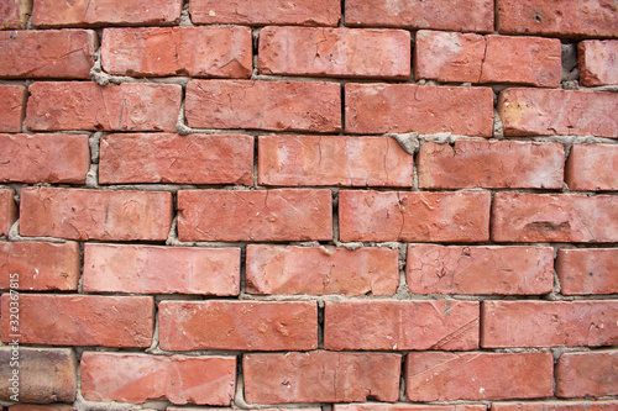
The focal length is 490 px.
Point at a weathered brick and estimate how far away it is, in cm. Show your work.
Position in the image: (320, 377)
Opposite edges: (245, 378), (398, 377)
Size in pixels = sqrt((398 - 245)^2 + (378 - 377)^2) = 153 px
True size ≈ 21.6 cm
Distance = focal length * true size / size in pixels = 490 * 21.6 / 153 = 69.2 cm
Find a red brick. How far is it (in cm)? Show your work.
Position in the image: (237, 325)
Opposite edges: (160, 325), (317, 326)
Size in pixels = sqrt((317 - 160)^2 + (326 - 325)^2) = 157 px
True size ≈ 21.9 cm
Distance = focal length * true size / size in pixels = 490 * 21.9 / 157 = 68.4 cm
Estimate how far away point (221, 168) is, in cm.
68.9
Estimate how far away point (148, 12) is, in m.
0.701
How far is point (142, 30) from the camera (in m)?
0.700
